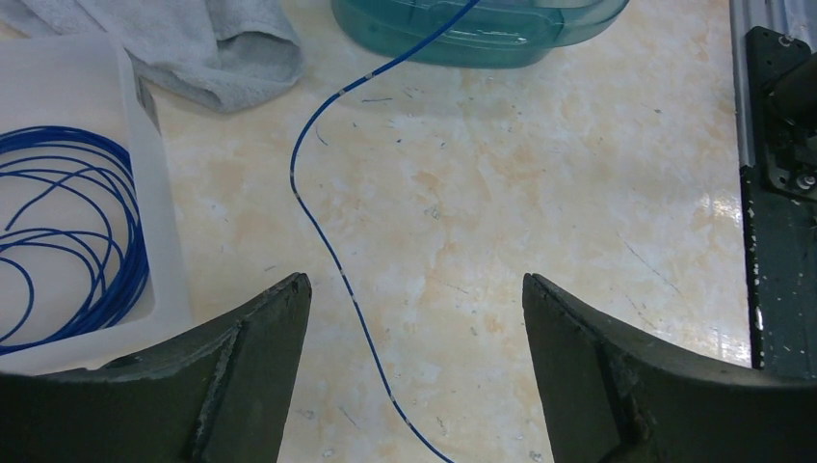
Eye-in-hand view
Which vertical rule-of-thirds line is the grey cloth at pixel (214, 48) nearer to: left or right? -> Left
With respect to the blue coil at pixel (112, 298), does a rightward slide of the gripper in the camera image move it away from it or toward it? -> Away from it
